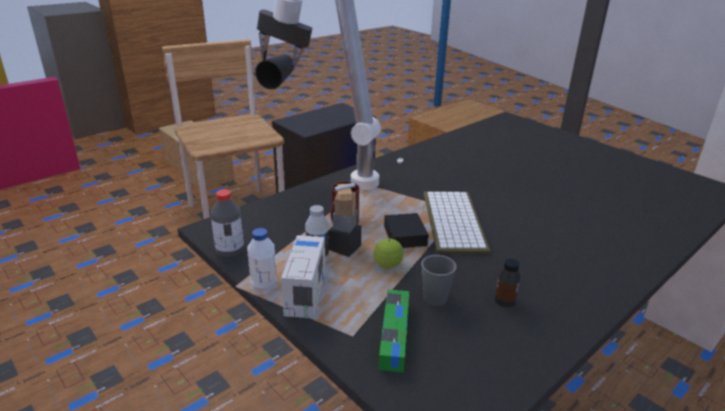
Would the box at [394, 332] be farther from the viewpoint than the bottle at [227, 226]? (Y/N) N
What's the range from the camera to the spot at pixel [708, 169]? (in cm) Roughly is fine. 183
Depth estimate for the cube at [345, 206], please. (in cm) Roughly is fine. 124
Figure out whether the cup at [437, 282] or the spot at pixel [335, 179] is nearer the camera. cup at [437, 282]
